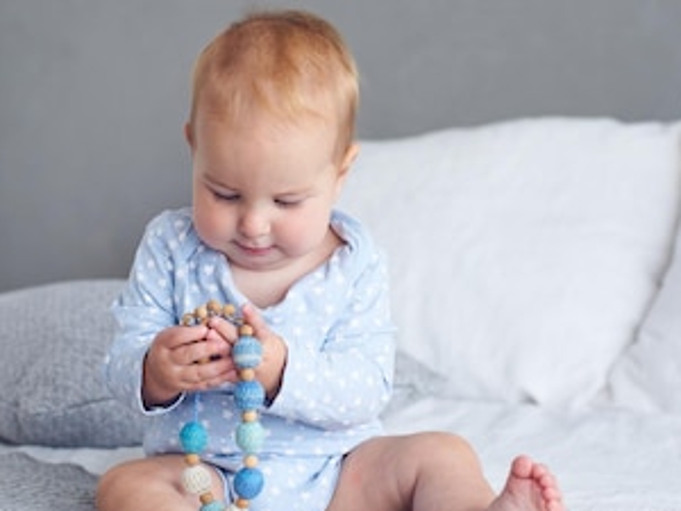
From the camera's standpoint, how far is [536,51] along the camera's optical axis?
2.78 m

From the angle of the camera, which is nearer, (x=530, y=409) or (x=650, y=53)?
(x=530, y=409)

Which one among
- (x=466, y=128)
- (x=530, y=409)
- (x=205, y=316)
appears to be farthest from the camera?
(x=466, y=128)

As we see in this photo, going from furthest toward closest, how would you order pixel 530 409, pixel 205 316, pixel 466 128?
pixel 466 128 → pixel 530 409 → pixel 205 316

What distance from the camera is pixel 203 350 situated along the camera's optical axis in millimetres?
1295

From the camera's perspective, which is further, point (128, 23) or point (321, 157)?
point (128, 23)

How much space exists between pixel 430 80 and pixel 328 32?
4.73ft

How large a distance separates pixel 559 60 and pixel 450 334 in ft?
2.64

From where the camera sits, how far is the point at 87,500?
153cm

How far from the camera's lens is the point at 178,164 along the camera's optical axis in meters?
2.98

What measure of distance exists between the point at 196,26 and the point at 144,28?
0.35ft

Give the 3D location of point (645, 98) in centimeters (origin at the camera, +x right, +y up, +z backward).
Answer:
(55, 28, -271)

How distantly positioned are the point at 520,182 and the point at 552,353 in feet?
1.00

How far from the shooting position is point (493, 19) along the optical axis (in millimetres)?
2803

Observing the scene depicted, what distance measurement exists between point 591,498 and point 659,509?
8 centimetres

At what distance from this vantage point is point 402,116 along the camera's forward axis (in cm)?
286

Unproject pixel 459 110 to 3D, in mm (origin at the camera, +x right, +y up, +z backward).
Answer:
(225, 275, -2835)

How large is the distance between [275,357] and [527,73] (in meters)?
1.57

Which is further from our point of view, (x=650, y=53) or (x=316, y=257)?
(x=650, y=53)

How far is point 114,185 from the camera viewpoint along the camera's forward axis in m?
3.00

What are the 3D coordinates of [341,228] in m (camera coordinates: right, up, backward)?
(0.00, 0.03, -1.54)

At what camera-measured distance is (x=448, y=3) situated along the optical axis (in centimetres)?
283

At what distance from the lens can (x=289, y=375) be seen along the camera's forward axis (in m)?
1.35
